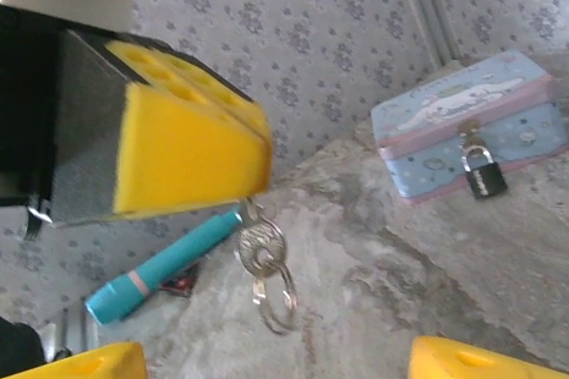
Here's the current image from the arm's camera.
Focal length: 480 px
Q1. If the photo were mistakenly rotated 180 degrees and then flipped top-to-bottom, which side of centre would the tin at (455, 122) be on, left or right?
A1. Left

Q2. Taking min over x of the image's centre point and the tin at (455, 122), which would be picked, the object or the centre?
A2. The centre

